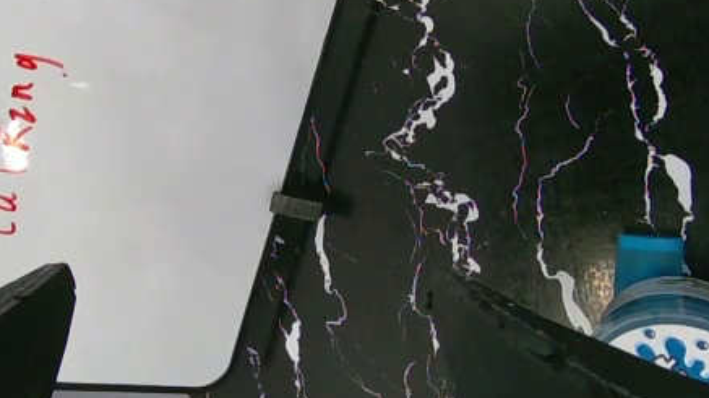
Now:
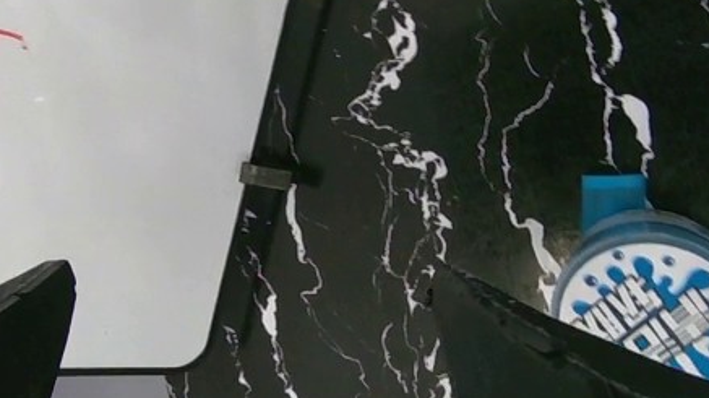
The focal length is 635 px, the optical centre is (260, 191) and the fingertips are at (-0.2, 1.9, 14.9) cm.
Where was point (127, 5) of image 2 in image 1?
[166, 35]
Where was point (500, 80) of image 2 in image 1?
[539, 128]
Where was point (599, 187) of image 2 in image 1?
[635, 247]
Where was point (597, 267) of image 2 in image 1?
[628, 342]
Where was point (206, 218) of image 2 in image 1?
[235, 244]
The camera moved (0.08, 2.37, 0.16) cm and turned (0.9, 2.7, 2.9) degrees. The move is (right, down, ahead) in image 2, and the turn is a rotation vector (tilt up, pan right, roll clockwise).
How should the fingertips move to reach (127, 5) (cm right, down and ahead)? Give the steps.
Match in image 1: (166, 35)
Lens distortion: small
Corrected for the turn = (166, 35) rotated by (-0.9, -2.7, -2.9) degrees = (128, 50)
Shift in y = 50 - 5 = 45 px
Pixels from centre = 50 - 191 = -141 px
Depth = (focal length * move down - pixels from centre * move ahead) / shift = (635 * 2.37 - (-141) * 0.16) / 45 = (1504.95 - (-22.56)) / 45 = 1527.51 / 45 = 33.9 cm
Right of the camera = (x - centre x) * depth / focal length = (127 - 260) * 33.9 / 635 = -7.1 cm
Down from the camera = (y - centre y) * depth / focal length = (5 - 191) * 33.9 / 635 = -9.9 cm
Offset = (right, down, depth) - fingertips = (-7.1, -9.9, 33.9) - (-0.2, 1.9, 14.9) = (-6.9, -11.8, 19.0) cm
Between the fingers? no
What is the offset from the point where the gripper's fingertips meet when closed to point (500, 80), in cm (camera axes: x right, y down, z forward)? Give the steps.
Match in image 1: (539, 128)
Lens distortion: small
Corrected for the turn = (539, 128) rotated by (-0.9, -2.7, -2.9) degrees = (500, 126)
Shift in y = 126 - 80 = 46 px
Pixels from centre = 126 - 191 = -65 px
Depth = (focal length * move down - pixels from centre * move ahead) / shift = (635 * 2.37 - (-65) * 0.16) / 46 = (1504.95 - (-10.4)) / 46 = 1515.35 / 46 = 32.9 cm
Right of the camera = (x - centre x) * depth / focal length = (500 - 260) * 32.9 / 635 = 12.4 cm
Down from the camera = (y - centre y) * depth / focal length = (80 - 191) * 32.9 / 635 = -5.8 cm
Offset = (right, down, depth) - fingertips = (12.4, -5.8, 32.9) - (-0.2, 1.9, 14.9) = (12.6, -7.7, 18.0) cm
Between the fingers? no
